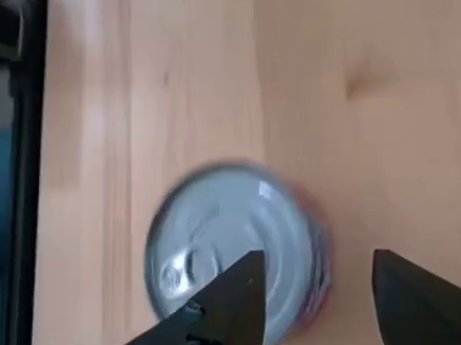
How far does the TCP still need to travel forward to reach the level of the silver-rimmed can @ column 232, row 212? In mm, please. -> 67
Measure the sideways offset of the silver-rimmed can @ column 232, row 212 from the jaws. In mm, please. Count right as positive. -> -33
